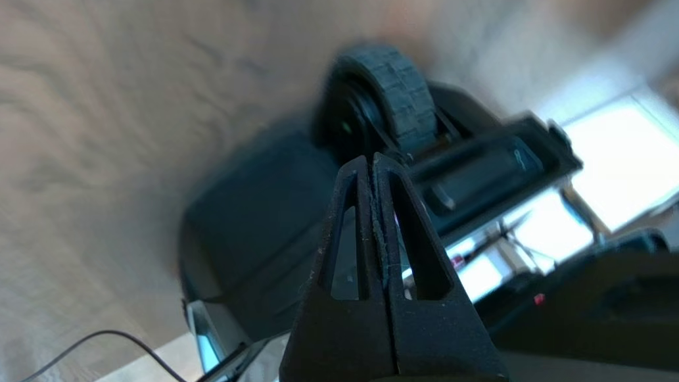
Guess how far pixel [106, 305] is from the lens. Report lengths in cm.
Maybe 68.3 centimeters.

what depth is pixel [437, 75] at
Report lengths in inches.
Approximately 26.4 inches.

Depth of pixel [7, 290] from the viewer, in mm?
509 millimeters, roughly.

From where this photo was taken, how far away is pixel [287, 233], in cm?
Roughly 43.4 centimeters.

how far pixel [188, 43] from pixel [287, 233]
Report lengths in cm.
Looks like 20.1 centimeters.

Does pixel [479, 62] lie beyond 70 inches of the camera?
No.

